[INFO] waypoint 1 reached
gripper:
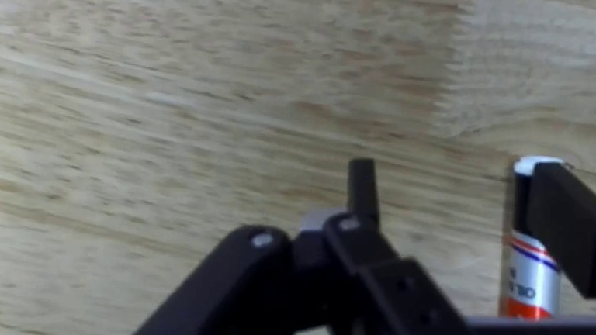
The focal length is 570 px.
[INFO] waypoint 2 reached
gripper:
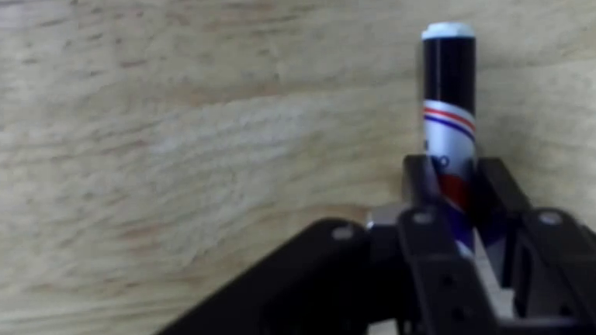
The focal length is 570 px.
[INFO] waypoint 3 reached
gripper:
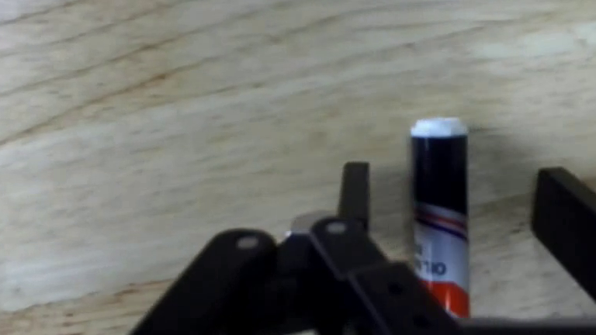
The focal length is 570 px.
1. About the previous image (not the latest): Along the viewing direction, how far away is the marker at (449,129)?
Approximately 16.1 cm
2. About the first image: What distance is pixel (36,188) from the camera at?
Approximately 20.0 cm
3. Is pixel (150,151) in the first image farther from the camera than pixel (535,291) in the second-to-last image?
Yes
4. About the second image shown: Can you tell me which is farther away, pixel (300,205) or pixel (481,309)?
Pixel (300,205)
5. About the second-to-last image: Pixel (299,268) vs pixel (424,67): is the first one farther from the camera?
No
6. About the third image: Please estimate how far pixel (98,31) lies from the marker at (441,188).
Approximately 11.1 cm
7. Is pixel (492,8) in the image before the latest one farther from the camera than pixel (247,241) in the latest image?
Yes
